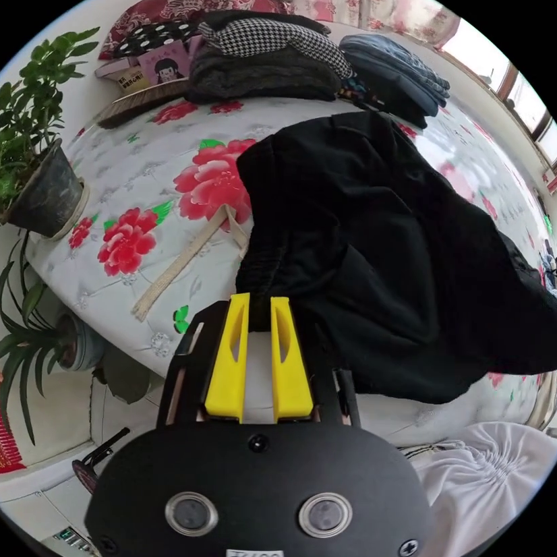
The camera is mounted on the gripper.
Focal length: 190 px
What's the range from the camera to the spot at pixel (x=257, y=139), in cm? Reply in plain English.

In this image, the depth of the spot at pixel (x=257, y=139) is roughly 31.3cm.

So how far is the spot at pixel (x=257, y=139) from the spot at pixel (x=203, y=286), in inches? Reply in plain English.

The 3D distance between the spot at pixel (x=257, y=139) and the spot at pixel (x=203, y=286) comes to 11.7in.

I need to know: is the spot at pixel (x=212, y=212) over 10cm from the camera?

yep

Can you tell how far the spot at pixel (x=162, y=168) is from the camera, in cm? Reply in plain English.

The spot at pixel (x=162, y=168) appears at a camera distance of 29.5cm.

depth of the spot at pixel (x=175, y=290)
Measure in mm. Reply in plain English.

From the lens, the spot at pixel (x=175, y=290) is about 227mm away.

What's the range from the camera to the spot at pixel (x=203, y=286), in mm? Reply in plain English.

Along the camera's viewing axis, the spot at pixel (x=203, y=286) is 231mm out.

